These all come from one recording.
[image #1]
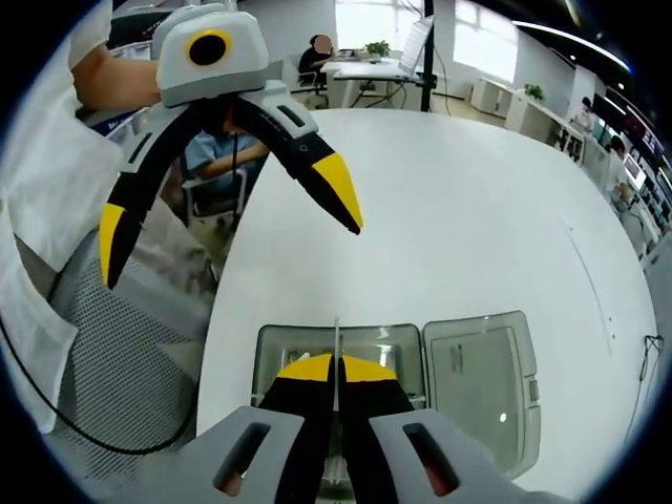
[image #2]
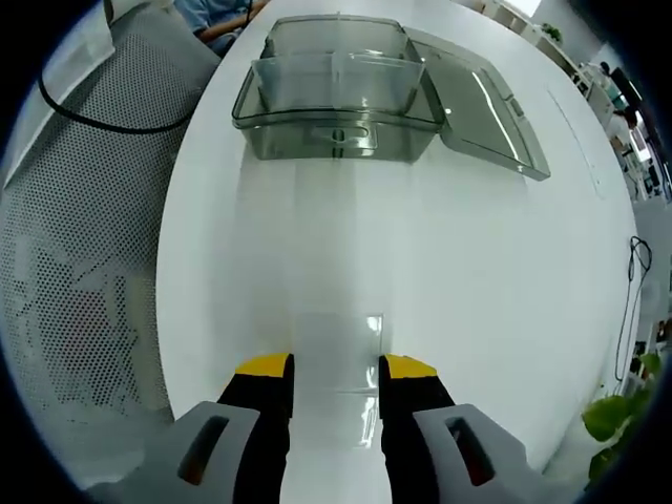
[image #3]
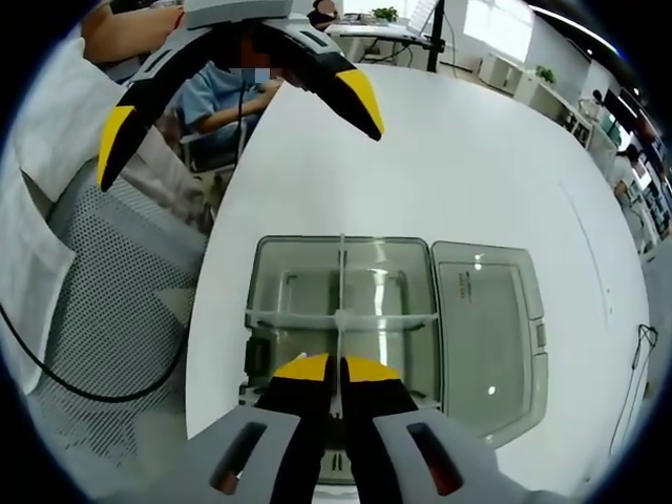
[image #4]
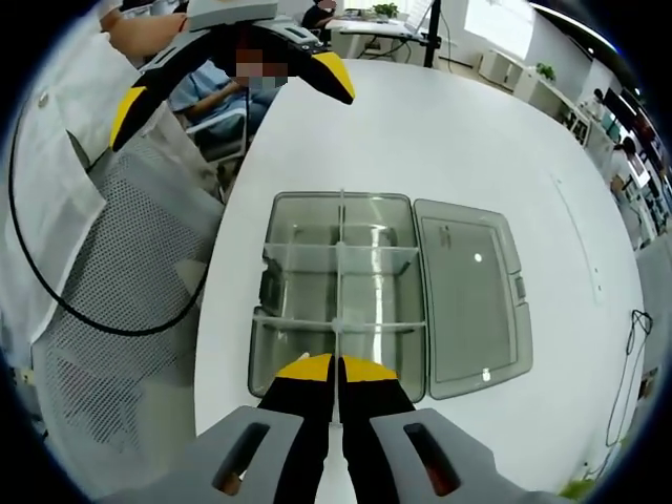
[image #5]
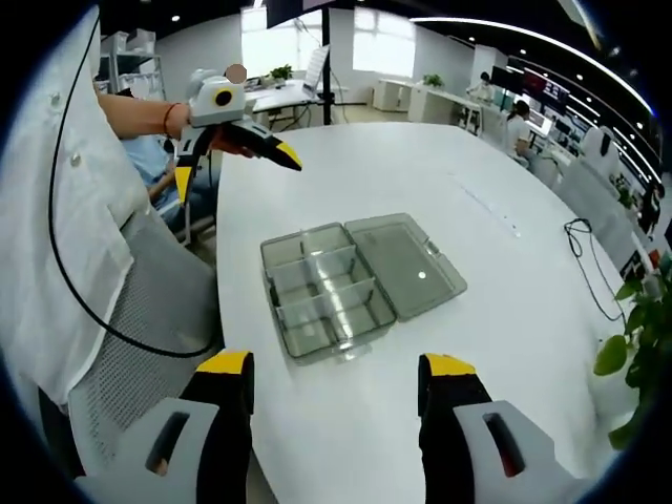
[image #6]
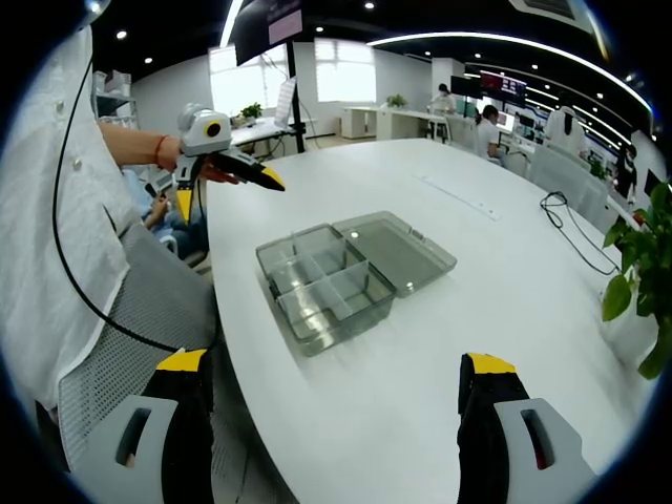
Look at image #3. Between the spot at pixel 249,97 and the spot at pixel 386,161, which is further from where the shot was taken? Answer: The spot at pixel 249,97
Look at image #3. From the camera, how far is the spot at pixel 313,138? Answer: 26.9cm
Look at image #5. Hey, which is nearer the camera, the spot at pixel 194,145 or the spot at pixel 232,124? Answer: The spot at pixel 194,145
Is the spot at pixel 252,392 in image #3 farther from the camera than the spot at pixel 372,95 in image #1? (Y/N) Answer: N
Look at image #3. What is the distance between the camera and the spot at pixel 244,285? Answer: 18.1cm
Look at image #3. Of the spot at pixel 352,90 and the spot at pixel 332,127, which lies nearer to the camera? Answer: The spot at pixel 352,90
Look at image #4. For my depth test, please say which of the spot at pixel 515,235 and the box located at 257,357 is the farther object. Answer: The spot at pixel 515,235
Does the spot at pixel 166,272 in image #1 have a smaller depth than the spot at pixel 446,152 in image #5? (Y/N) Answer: Y
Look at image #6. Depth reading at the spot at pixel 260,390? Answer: 19.0cm
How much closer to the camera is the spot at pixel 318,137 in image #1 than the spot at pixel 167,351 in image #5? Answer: 3.7cm
